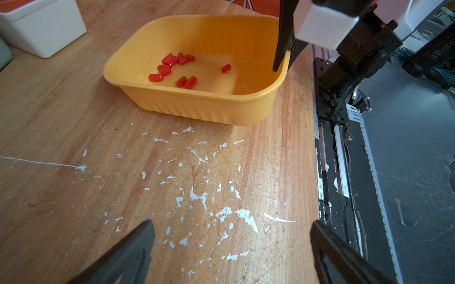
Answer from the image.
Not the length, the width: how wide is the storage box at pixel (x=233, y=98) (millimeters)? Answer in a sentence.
In reality, the storage box at pixel (x=233, y=98) is 238 millimeters wide.

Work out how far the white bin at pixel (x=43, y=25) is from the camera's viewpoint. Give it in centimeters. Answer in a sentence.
Relative to the camera, the white bin at pixel (x=43, y=25) sits at a depth of 24.3 centimeters.

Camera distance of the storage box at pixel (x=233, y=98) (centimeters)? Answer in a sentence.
Along the camera's viewing axis, the storage box at pixel (x=233, y=98) is 17.8 centimeters out.

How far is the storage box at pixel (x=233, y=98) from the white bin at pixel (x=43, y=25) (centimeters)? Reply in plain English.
Straight-line distance, the storage box at pixel (x=233, y=98) to the white bin at pixel (x=43, y=25): 32.0 centimeters.

